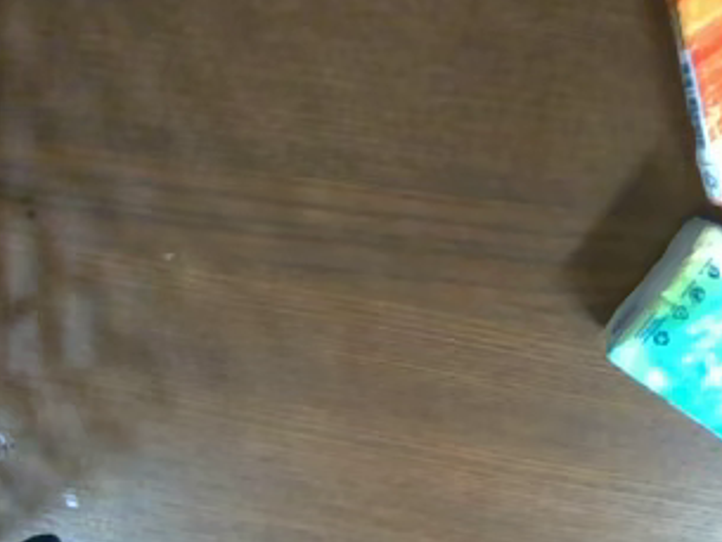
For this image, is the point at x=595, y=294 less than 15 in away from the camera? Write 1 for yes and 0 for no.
1
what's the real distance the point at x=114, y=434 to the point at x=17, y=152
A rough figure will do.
4 in
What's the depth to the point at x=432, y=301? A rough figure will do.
11 in
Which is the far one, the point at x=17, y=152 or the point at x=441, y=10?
The point at x=17, y=152
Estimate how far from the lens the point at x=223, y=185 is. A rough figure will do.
11 in
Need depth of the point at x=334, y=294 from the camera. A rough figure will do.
11 in
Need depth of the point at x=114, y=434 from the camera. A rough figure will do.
12 in
